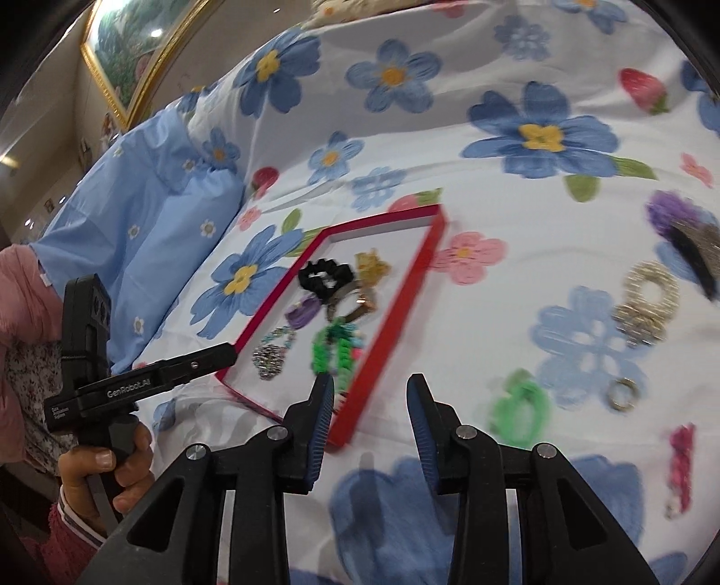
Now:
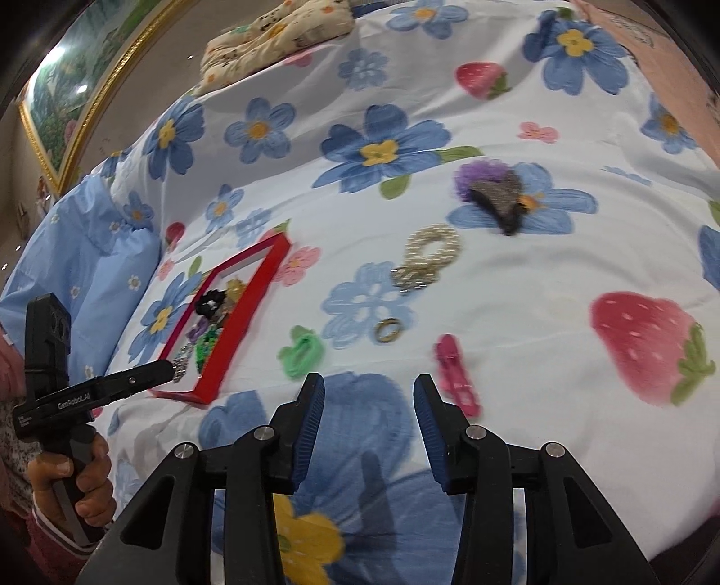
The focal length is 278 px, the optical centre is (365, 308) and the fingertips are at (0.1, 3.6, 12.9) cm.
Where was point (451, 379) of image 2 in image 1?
[683, 472]
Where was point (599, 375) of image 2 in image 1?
out of view
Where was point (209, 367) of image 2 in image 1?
[350, 394]
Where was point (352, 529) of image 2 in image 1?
out of view
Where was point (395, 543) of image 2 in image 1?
out of view
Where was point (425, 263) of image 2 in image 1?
[654, 312]
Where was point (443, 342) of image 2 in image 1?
[688, 431]
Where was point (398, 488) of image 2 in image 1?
out of view
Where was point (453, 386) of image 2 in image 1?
[682, 482]
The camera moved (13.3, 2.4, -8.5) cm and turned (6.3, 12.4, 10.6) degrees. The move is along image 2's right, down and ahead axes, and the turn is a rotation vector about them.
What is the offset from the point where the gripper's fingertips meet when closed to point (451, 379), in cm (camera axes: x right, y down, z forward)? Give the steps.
In image 1: (683, 472)
Lens distortion: too large to triangulate
Depth by eye ≈ 16.7 cm
Right of the camera ≈ 5.4 cm
Down from the camera ≈ 4.5 cm
Offset = (right, down, depth) - fingertips = (5.4, 4.5, 16.7) - (0.1, 3.6, 12.9) = (5.3, 0.9, 3.8) cm
Between the fingers? no
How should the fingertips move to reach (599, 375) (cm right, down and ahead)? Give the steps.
In image 1: out of view, so can't triangulate
Depth by eye ≈ 12.3 cm
Right of the camera ≈ 14.5 cm
Down from the camera ≈ 4.2 cm
Offset = (right, down, depth) - fingertips = (14.5, 4.2, 12.3) - (0.1, 3.6, 12.9) = (14.4, 0.6, -0.6) cm
Between the fingers? no
